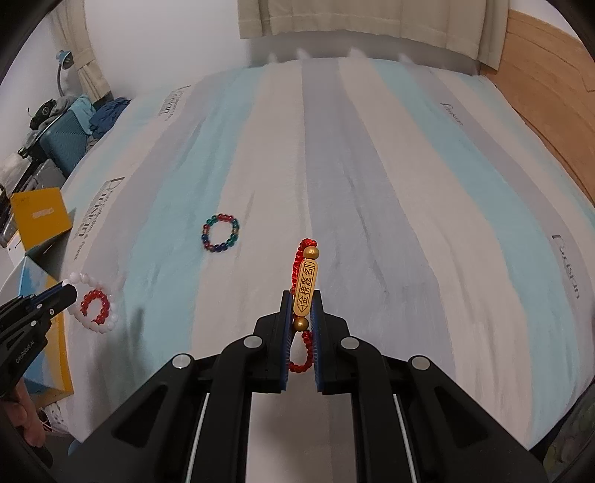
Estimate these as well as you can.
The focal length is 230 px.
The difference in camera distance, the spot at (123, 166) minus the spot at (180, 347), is 10.3in.
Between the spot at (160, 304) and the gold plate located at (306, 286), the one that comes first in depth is the gold plate located at (306, 286).
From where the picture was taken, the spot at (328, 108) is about 20.6in away.
